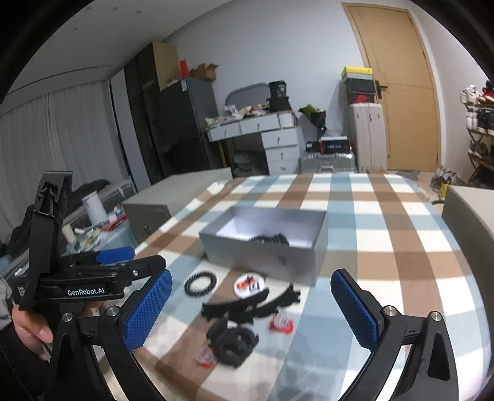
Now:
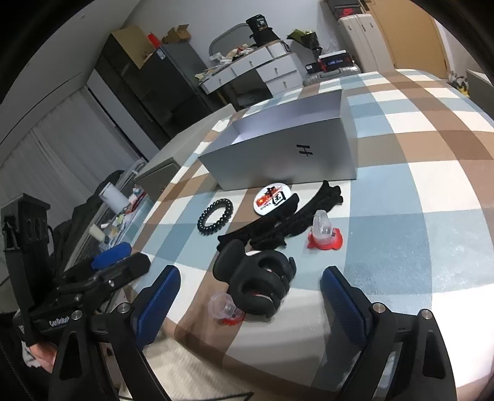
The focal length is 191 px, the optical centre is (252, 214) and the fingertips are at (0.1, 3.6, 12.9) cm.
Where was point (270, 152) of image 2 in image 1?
[257, 253]
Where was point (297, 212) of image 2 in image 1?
[266, 303]
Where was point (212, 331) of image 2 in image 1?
[191, 369]
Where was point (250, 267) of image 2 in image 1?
[230, 335]
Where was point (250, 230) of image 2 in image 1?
[229, 308]
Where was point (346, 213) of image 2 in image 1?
[299, 311]
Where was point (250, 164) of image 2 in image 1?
[238, 254]
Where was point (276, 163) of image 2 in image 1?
[258, 260]
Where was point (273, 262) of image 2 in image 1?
[245, 335]
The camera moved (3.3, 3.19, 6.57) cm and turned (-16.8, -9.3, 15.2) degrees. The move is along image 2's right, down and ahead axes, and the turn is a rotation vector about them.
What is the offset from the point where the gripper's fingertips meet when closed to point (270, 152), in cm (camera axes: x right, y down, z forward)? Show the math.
In image 1: (257, 253)
Lens distortion: too large to triangulate
Depth by eye ≈ 18.0 cm
Right of the camera ≈ 1.8 cm
Down from the camera ≈ -6.1 cm
Offset = (right, down, depth) - fingertips = (1.8, -6.1, 18.0) - (0.1, 3.6, 12.9) = (1.7, -9.7, 5.1) cm
Would the fingertips close on that exact spot? no
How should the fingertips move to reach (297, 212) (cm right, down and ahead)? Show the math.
In image 1: (266, 303)
Lens distortion: too large to triangulate
Depth by eye ≈ 15.7 cm
Right of the camera = (x - centre x) * depth / focal length = (297 - 252) * 15.7 / 191 = 3.7 cm
Down from the camera = (y - centre y) * depth / focal length = (212 - 214) * 15.7 / 191 = -0.2 cm
Offset = (right, down, depth) - fingertips = (3.7, -0.2, 15.7) - (0.1, 3.6, 12.9) = (3.6, -3.8, 2.8) cm
Would the fingertips close on that exact spot? no
